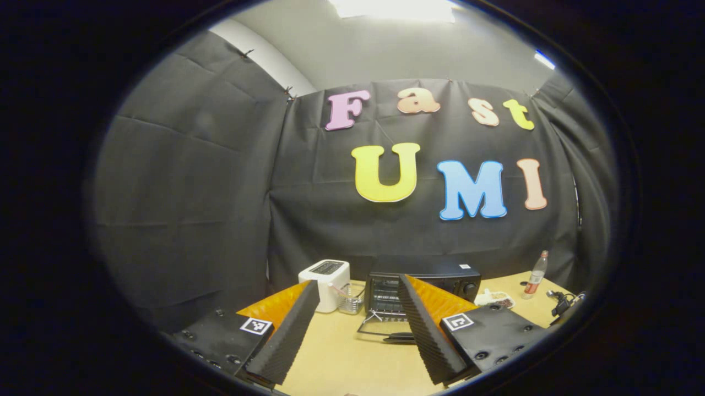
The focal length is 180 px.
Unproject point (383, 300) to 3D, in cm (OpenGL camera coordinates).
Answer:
(10.4, -39.1, -51.4)

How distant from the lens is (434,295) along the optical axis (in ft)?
0.331

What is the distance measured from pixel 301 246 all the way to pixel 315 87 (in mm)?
3117

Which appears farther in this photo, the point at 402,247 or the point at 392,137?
the point at 392,137

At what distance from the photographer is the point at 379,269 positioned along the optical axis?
0.510 metres

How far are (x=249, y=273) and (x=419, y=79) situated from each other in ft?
5.692

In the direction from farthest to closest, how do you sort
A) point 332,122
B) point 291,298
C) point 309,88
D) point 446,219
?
point 309,88 → point 332,122 → point 446,219 → point 291,298

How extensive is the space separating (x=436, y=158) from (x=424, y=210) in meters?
0.300

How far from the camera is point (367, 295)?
0.478 metres

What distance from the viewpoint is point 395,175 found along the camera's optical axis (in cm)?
83.7

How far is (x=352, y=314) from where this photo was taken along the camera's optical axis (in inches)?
19.57

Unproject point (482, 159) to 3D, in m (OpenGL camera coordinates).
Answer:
(0.659, 0.240, -0.701)

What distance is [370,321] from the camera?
43.8 centimetres

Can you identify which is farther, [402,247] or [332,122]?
[332,122]

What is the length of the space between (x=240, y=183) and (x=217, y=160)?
0.626ft

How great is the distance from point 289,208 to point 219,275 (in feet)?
1.884

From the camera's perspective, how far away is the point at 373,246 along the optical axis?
2.631 feet

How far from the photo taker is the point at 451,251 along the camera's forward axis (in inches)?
26.83

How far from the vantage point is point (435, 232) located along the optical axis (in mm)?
723

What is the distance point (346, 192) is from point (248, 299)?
84.2 cm

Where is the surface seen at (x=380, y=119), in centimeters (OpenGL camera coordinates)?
(16.0, 54.4, -92.5)

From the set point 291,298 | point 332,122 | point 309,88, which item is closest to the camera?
point 291,298

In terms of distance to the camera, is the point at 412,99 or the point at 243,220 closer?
the point at 243,220
